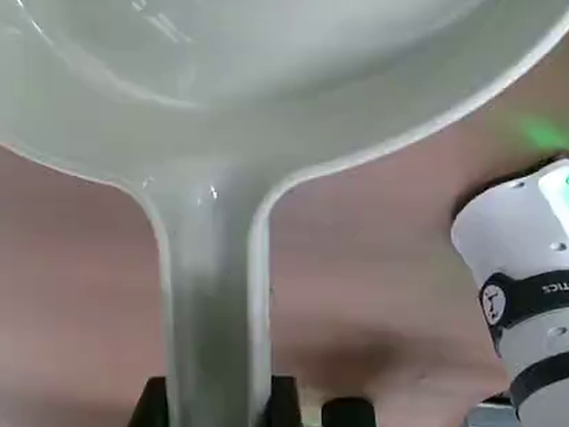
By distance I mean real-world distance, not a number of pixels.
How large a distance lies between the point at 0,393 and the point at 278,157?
3.362ft

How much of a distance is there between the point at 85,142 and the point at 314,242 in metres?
0.486

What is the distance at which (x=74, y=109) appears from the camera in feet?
0.538

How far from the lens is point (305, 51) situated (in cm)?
17.9

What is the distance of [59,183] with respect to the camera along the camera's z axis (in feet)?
1.832

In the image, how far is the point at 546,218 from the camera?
498mm

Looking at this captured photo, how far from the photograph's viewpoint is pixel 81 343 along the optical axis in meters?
0.815

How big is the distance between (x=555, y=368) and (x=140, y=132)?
39.5 cm

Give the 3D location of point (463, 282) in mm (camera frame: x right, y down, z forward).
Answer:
(224, 86, 679)

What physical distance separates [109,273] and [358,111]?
58.0 cm

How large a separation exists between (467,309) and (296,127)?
62.9cm

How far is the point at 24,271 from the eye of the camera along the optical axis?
67.6 centimetres

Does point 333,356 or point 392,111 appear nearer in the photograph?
point 392,111

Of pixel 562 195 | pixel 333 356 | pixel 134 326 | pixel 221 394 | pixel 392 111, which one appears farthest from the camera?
pixel 333 356

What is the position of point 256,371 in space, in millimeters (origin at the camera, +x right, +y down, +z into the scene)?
(-7, 40, 135)

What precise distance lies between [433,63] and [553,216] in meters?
0.388

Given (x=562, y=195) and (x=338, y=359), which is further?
(x=338, y=359)

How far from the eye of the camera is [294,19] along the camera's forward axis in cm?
17.9

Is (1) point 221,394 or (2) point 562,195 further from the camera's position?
(2) point 562,195

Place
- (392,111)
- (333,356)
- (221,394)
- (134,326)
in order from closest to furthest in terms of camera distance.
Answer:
(221,394) → (392,111) → (134,326) → (333,356)

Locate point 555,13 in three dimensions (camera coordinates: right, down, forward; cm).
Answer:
(6.8, -5.0, 13.6)

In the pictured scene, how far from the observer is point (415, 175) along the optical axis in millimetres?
547

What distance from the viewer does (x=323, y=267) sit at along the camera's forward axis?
661mm
